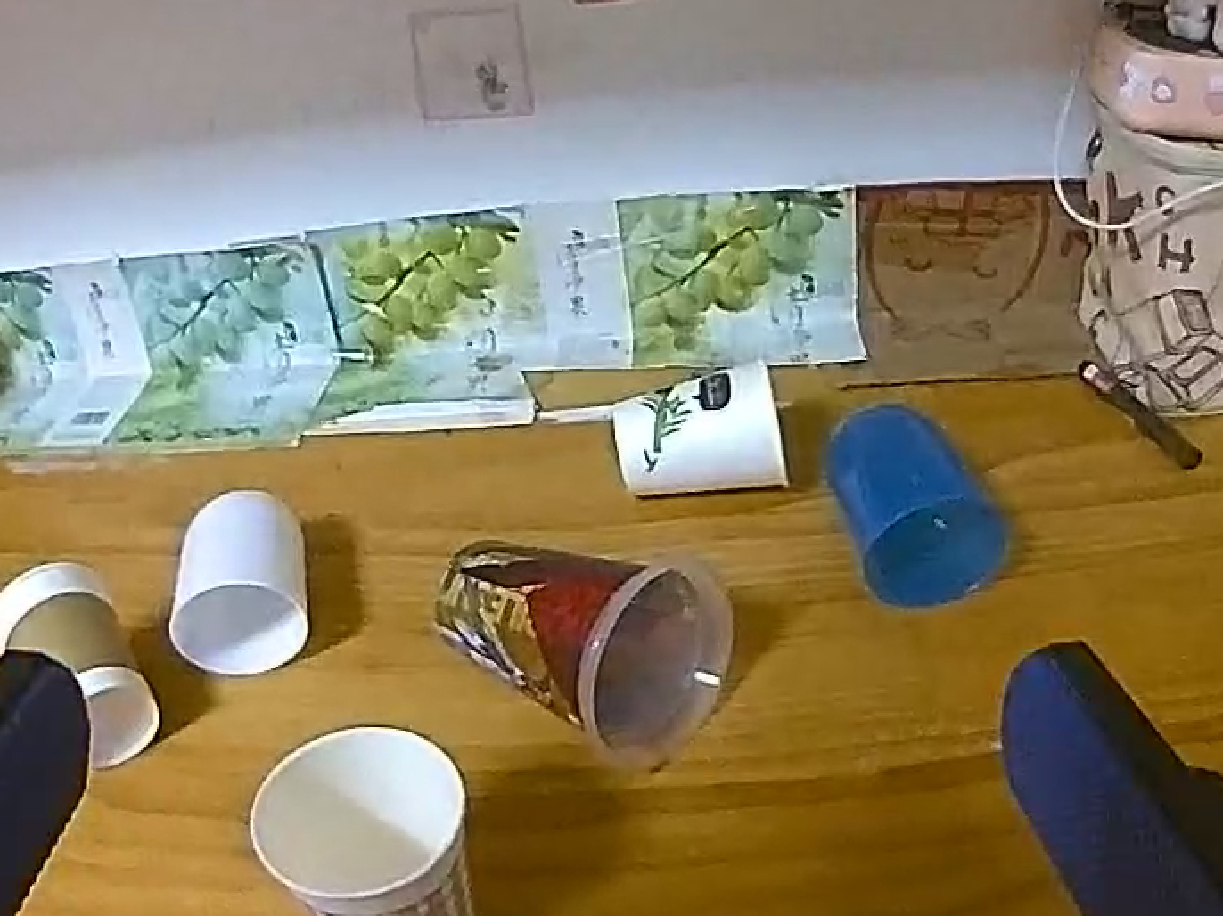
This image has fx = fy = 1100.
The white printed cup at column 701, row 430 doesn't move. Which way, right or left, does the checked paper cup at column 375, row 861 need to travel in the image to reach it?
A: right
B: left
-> A
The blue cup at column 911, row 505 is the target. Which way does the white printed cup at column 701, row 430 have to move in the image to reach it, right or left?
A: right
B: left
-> A
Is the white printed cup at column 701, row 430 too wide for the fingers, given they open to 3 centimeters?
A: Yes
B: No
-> A
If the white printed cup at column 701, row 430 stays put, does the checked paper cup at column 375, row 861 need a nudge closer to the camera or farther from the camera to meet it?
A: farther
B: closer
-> A
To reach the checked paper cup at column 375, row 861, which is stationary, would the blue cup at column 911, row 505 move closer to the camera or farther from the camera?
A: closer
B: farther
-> A
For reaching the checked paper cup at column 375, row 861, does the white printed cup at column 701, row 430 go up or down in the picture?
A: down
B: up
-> A
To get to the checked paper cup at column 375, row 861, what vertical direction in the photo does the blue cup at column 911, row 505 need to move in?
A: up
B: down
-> B
